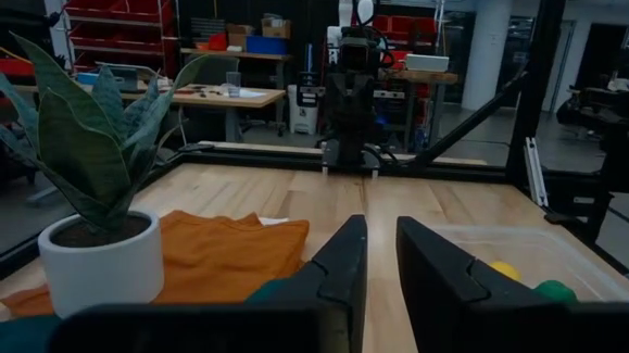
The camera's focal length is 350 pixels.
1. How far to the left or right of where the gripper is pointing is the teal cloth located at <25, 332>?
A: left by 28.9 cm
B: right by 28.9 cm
A
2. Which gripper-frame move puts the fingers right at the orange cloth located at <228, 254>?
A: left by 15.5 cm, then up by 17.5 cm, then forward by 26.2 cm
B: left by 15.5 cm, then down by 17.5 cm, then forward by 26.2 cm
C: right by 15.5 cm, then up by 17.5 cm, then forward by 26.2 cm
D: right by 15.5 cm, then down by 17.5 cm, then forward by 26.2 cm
B
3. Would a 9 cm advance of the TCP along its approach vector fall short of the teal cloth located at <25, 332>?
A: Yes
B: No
A
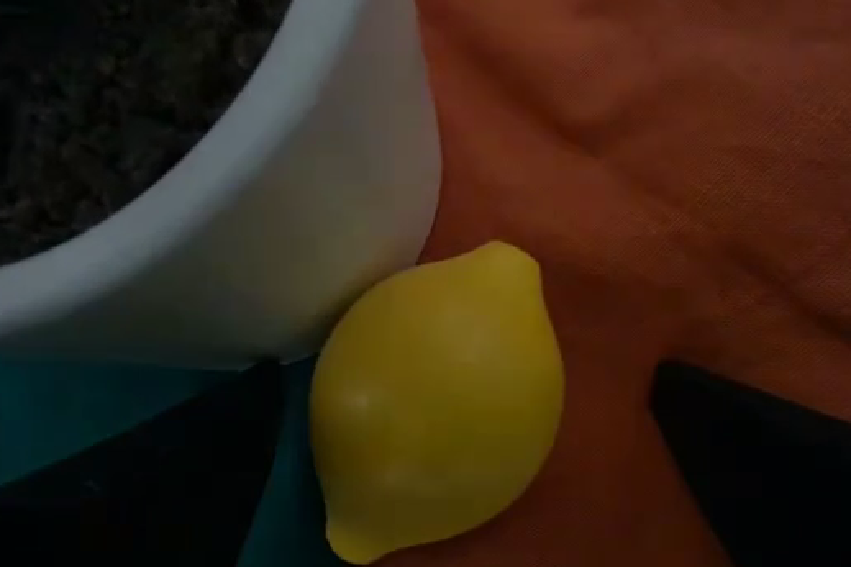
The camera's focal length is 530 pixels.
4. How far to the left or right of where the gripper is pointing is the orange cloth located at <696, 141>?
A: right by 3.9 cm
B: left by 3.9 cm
A
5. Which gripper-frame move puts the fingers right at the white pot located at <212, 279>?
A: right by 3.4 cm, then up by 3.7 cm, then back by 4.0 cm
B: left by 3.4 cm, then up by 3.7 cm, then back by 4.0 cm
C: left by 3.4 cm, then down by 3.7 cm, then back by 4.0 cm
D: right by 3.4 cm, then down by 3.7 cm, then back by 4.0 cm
B
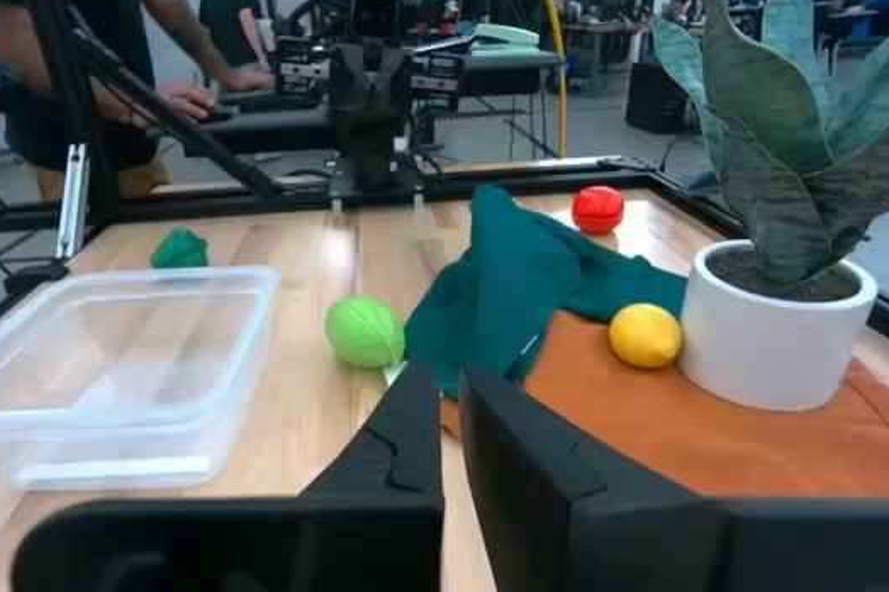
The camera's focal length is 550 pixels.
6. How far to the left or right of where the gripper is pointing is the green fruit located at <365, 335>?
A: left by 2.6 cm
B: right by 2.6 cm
A
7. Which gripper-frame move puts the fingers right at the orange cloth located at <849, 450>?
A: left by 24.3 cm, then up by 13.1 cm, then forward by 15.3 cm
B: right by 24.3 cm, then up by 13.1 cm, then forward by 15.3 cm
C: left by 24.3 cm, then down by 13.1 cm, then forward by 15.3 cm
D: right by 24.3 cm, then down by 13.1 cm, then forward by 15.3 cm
D
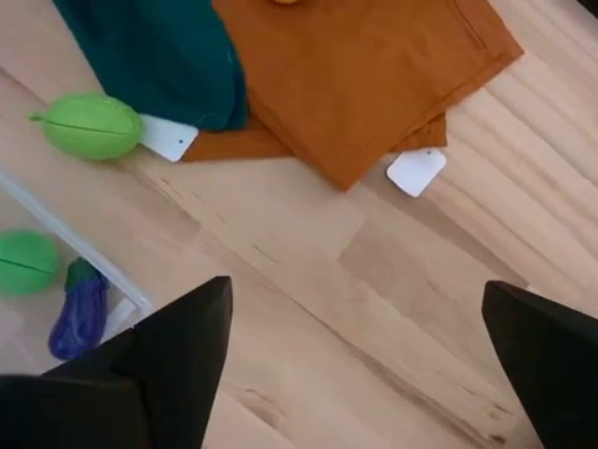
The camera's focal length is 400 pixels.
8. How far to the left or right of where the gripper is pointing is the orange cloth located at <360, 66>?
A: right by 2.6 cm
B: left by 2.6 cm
A
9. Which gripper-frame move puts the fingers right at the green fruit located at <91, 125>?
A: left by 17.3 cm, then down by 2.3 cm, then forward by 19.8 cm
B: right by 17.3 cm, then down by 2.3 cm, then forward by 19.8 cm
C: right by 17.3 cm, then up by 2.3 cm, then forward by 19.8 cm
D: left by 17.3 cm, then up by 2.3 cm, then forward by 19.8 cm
D
